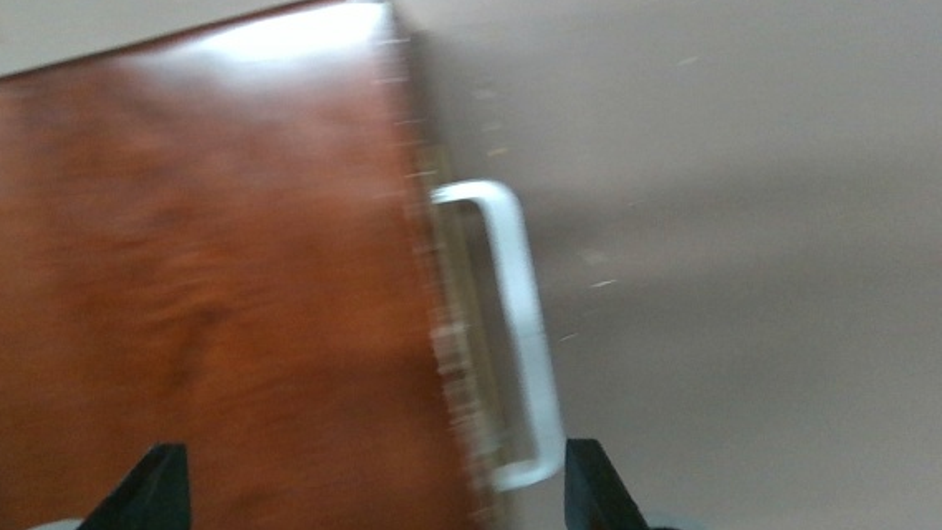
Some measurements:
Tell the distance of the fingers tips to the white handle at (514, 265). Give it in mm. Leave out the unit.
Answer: 179
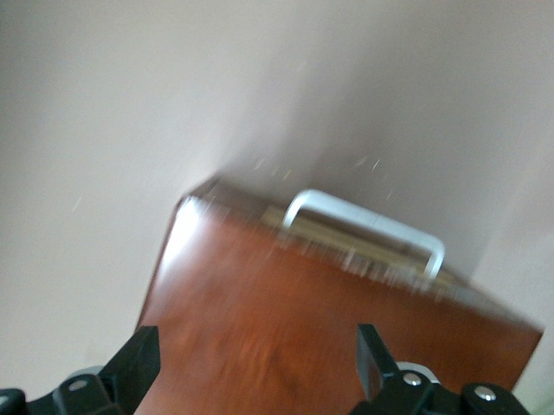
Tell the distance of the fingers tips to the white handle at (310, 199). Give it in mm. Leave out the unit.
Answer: 179
